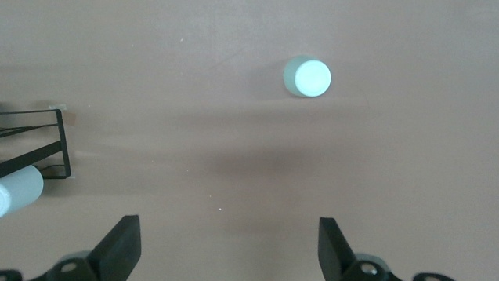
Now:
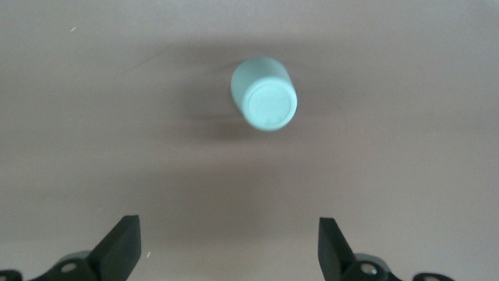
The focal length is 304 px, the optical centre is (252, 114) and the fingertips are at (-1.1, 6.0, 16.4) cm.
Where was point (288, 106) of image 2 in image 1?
[325, 78]
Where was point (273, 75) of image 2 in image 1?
[314, 60]
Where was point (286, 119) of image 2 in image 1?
[324, 89]
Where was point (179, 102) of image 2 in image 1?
[247, 87]
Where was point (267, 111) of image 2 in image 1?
[310, 81]
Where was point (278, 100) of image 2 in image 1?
[318, 74]
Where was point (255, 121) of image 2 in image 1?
[302, 89]
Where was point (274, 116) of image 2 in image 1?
[315, 86]
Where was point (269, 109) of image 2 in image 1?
[312, 80]
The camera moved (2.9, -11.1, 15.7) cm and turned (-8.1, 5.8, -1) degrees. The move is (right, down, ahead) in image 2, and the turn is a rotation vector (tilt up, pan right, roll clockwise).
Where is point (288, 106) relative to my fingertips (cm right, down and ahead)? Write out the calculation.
Match in image 1: (325, 78)
Lens distortion: small
Without the rotation = (325, 78) rotated by (8.1, -5.8, 1) degrees = (296, 36)
Disparity in y = 36 - 106 = -70 px
Pixels from centre = 36 - 114 = -78 px
Depth = (focal length * move down - pixels from centre * move ahead) / disparity = (304 * (-11.1) - (-78) * 15.7) / (-70) = (-3374.4 - (-1224.6)) / (-70) = -2149.8 / (-70) = 30.7 cm
Right of the camera = (x - centre x) * depth / focal length = (288 - 252) * 30.7 / 304 = 3.6 cm
Down from the camera = (y - centre y) * depth / focal length = (106 - 114) * 30.7 / 304 = -0.8 cm
From the fingertips = (right, down, depth) - fingertips = (3.6, -0.8, 30.7) - (-1.1, 6.0, 16.4) = (4.7, -6.8, 14.3) cm
Would closing now pinch that exact spot? no
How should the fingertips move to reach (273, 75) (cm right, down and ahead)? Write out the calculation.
Match in image 1: (314, 60)
Lens distortion: small
Without the rotation = (314, 60) rotated by (8.1, -5.8, 1) degrees = (285, 16)
Disparity in y = 16 - 75 = -59 px
Pixels from centre = 16 - 114 = -98 px
Depth = (focal length * move down - pixels from centre * move ahead) / disparity = (304 * (-11.1) - (-98) * 15.7) / (-59) = (-3374.4 - (-1538.6)) / (-59) = -1835.8 / (-59) = 31.1 cm
Right of the camera = (x - centre x) * depth / focal length = (273 - 252) * 31.1 / 304 = 2.1 cm
Down from the camera = (y - centre y) * depth / focal length = (75 - 114) * 31.1 / 304 = -4.0 cm
From the fingertips = (right, down, depth) - fingertips = (2.1, -4.0, 31.1) - (-1.1, 6.0, 16.4) = (3.2, -10.0, 14.7) cm
Would closing now pinch that exact spot? no
